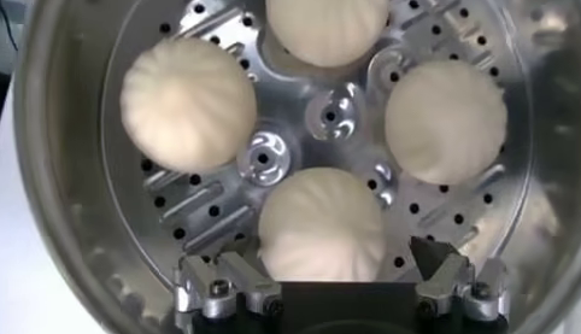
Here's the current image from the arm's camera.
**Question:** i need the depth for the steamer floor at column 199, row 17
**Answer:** 25.7 centimeters, roughly.

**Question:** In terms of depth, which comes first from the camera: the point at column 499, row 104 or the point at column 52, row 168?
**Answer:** The point at column 52, row 168 is closest.

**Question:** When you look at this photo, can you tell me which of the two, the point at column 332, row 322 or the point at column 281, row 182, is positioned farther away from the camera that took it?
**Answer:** The point at column 281, row 182 is further.

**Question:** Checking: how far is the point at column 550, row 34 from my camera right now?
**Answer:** I'd estimate 22.0 centimeters.

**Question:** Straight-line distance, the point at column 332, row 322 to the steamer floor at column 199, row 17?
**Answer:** I'd say 20.5 centimeters.

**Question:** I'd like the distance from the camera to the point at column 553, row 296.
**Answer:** The camera is 18.1 centimeters from the point at column 553, row 296.

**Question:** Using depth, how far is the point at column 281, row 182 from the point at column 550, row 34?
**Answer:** Best guess: 18.2 centimeters.

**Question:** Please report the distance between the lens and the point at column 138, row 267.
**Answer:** About 23.2 centimeters from the camera.

